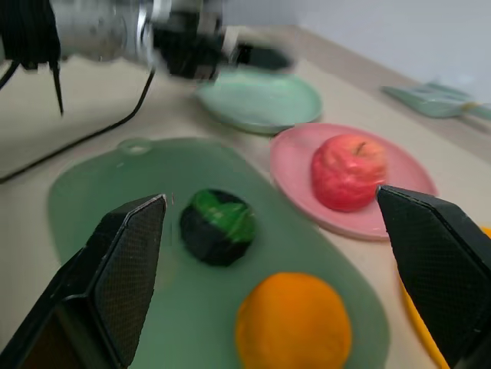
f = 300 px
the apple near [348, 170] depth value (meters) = 0.287
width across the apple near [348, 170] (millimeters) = 78
